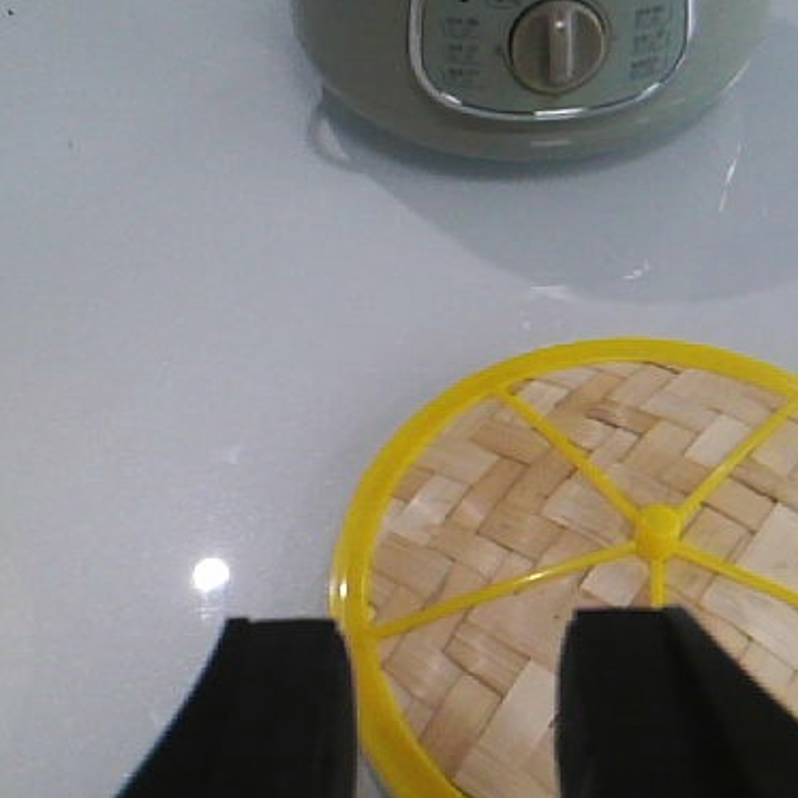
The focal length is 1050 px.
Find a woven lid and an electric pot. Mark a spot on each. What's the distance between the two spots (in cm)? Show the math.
Woven lid: at (619, 473), depth: about 36.4 cm
Electric pot: at (484, 35), depth: about 44.2 cm
Difference in the image plane: about 18.3 cm
Depth difference = 44.2 - 36.4 = 7.8 cm
Straight-line distance = sqrt(difference in the image plane^2 + depth difference^2) = sqrt(18.3^2 + 7.8^2) = 19.9 cm
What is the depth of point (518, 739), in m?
0.315
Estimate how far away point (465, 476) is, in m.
0.378
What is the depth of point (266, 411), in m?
0.435
